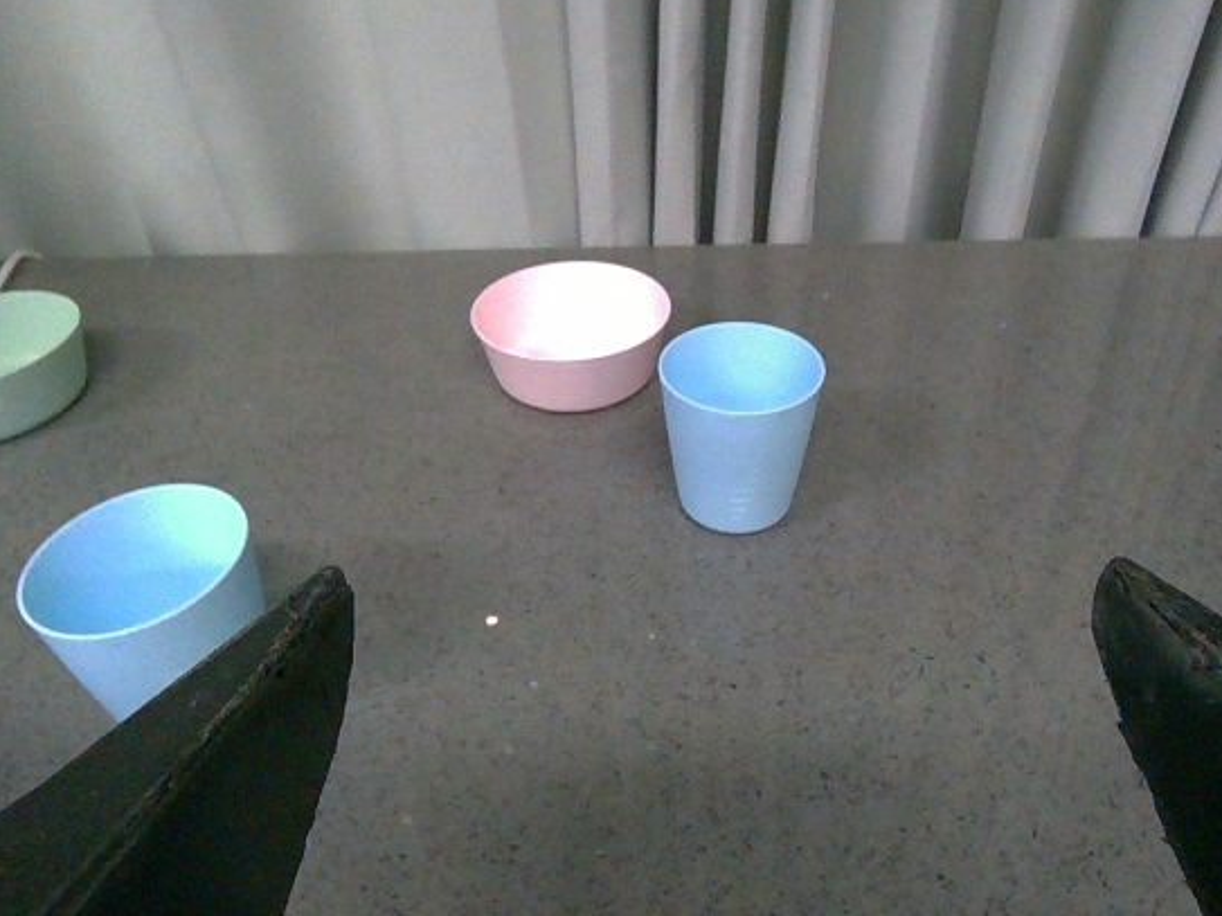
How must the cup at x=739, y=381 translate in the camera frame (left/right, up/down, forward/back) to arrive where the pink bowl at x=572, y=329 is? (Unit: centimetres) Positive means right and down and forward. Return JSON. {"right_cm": -9.6, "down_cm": -3.5, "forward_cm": 14.2}
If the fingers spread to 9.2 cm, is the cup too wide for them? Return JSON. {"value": false}
